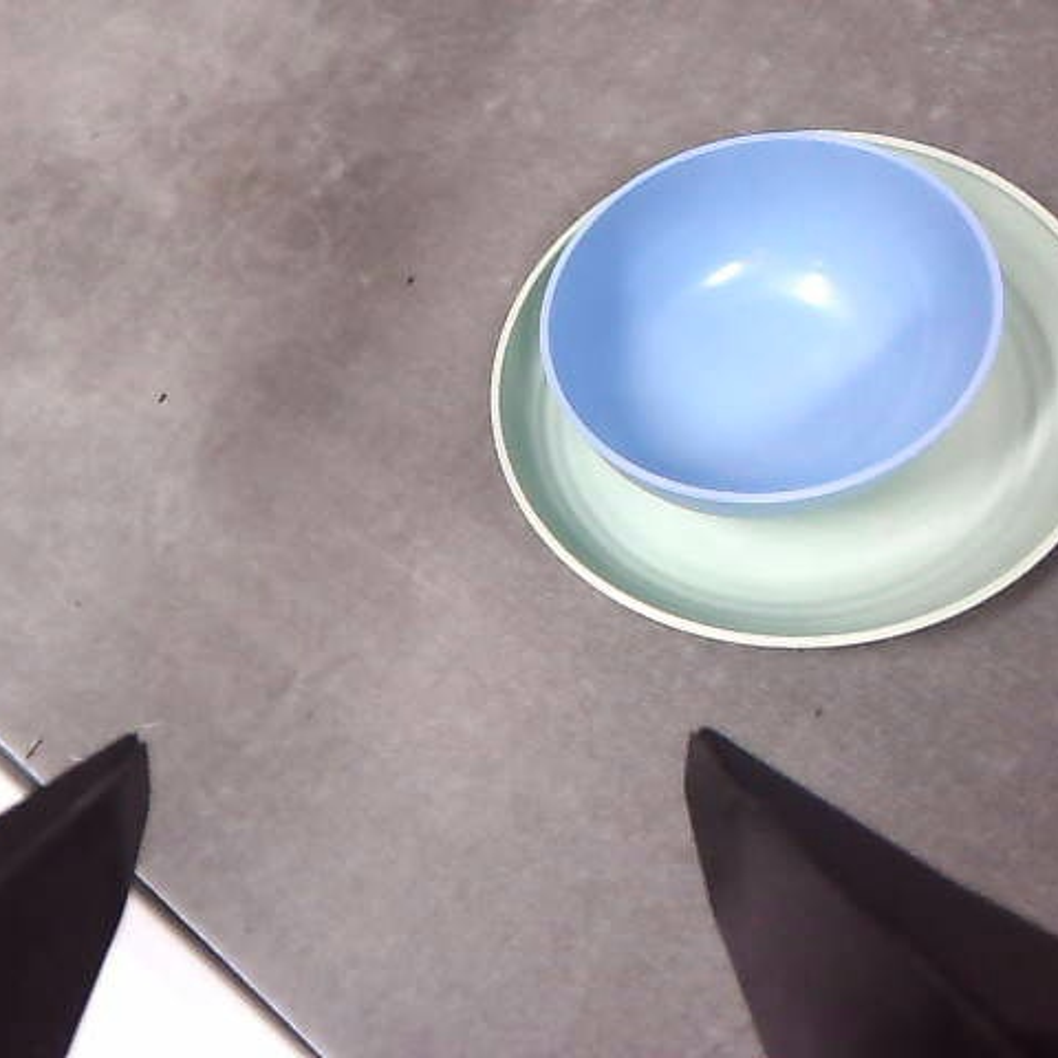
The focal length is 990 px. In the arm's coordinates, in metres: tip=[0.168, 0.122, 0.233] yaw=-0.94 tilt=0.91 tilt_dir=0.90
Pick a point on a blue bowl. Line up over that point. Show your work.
Blue bowl: pixel (774, 314)
Going straight down, the gripper lands at: (641, 940)
Gap right in the picture: about 0.073 m
Gap up in the picture: about 0.217 m
Picture right, in the arm's axes = (cos(yaw), sin(yaw)) = (cos(-0.94), sin(-0.94)) = (0.590, -0.808)
Picture up, in the arm's axes = (-sin(yaw), cos(yaw)) = (0.808, 0.590)
Move = gap right * picture right + gap up * picture up = 0.073 * (0.590, -0.808) + 0.217 * (0.808, 0.590) = (0.218, 0.069) m
New position = tip + move = (0.168, 0.122) + (0.218, 0.069) = (0.386, 0.191) m
Length of the move = sqrt(0.218^2 + 0.069^2) = 0.229 m
Lined up already (within 0.02 m)? 0.229 >= 0.02, so no
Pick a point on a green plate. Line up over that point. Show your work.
Green plate: pixel (880, 563)
Going straight down, the gripper lands at: (641, 940)
Gap right in the picture: about 0.089 m
Gap up in the picture: about 0.111 m
Picture right, in the arm's axes = (cos(yaw), sin(yaw)) = (cos(-0.94), sin(-0.94)) = (0.590, -0.808)
Picture up, in the arm's axes = (-sin(yaw), cos(yaw)) = (0.808, 0.590)
Move = gap right * picture right + gap up * picture up = 0.089 * (0.590, -0.808) + 0.111 * (0.808, 0.590) = (0.142, -0.006) m
New position = tip + move = (0.168, 0.122) + (0.142, -0.006) = (0.310, 0.116) m
Length of the move = sqrt(0.142^2 + (-0.006)^2) = 0.142 m
Lined up already (within 0.02 m)? 0.142 >= 0.02, so no
